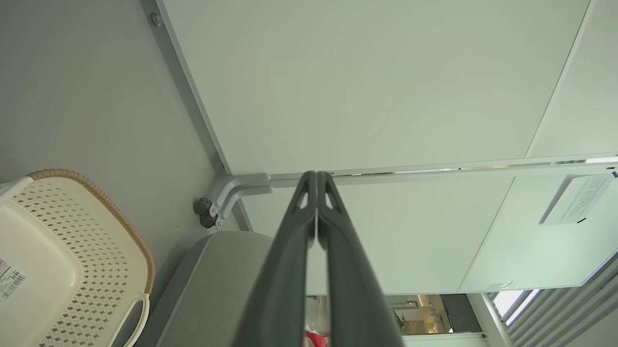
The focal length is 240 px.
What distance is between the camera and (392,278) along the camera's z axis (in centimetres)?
139.6

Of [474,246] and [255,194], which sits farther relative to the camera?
[474,246]

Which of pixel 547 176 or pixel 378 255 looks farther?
pixel 378 255

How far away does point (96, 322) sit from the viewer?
0.387 meters

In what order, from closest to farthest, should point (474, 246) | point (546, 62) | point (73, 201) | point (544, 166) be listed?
point (73, 201) < point (546, 62) < point (544, 166) < point (474, 246)

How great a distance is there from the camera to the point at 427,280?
1.384 metres

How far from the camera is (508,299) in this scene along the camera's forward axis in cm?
310.6

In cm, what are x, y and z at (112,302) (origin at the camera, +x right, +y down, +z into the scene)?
(-36.1, 25.1, 41.5)

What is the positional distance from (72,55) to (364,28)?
2.227ft

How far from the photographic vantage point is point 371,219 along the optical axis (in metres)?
1.103

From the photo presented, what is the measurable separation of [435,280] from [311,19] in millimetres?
1508

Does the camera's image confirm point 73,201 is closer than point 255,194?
Yes

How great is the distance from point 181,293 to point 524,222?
1410 mm

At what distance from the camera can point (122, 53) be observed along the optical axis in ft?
1.893

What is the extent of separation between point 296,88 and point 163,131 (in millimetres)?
429

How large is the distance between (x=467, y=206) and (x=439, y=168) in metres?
0.281

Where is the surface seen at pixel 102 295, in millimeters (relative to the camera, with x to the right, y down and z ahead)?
(-390, 245, 424)

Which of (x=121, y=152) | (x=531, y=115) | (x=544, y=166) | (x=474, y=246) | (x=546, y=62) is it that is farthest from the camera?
(x=474, y=246)

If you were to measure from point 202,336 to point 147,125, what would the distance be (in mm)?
553

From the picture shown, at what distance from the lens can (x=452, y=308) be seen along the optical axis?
395.3 cm

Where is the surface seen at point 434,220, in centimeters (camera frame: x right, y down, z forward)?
(58.1, 25.2, 107.9)

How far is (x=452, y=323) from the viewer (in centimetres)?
378.5

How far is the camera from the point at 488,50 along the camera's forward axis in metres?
0.639
